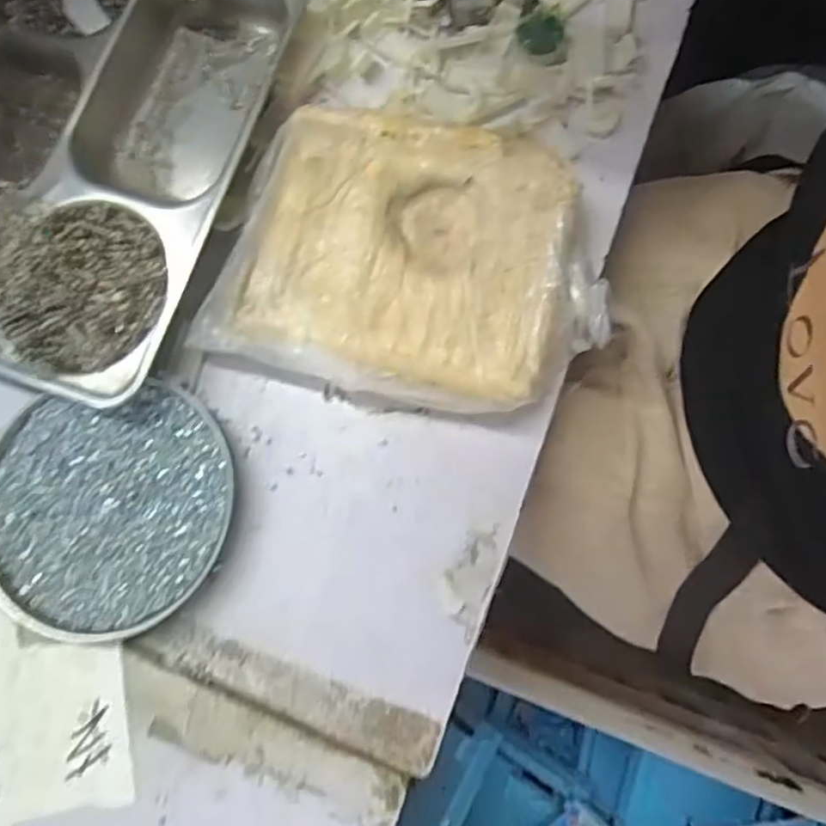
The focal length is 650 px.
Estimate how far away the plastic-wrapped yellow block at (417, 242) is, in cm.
37.8
